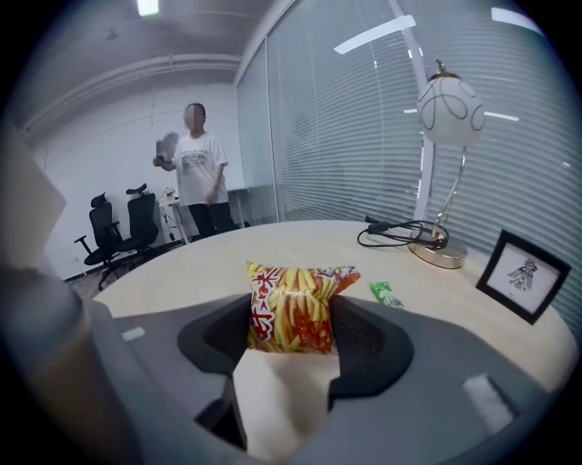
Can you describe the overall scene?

A gripper holds a colourful snack packet over a round table, which also has a lamp, a coiled cable, a small green packet and a framed picture on it. Behind the table, a person stands in an office-like room near two empty chairs. A glass partition with blinds runs along the right side.

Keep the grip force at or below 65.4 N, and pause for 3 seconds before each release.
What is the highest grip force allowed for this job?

65.4 N

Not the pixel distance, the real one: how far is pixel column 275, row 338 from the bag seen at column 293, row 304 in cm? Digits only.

2.6

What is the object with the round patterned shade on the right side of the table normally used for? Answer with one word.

Lighting

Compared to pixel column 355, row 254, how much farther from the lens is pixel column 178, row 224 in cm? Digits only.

139.9

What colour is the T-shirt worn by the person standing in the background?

White, with dark printing

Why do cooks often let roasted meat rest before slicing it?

Resting helps the meat keep more of its juices when it is cut.

